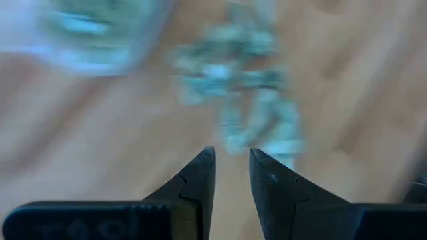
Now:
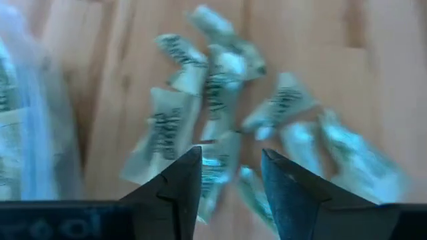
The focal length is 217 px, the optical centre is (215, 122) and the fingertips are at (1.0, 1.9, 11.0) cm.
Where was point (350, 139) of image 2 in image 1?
[291, 115]
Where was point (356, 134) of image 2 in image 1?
[297, 113]
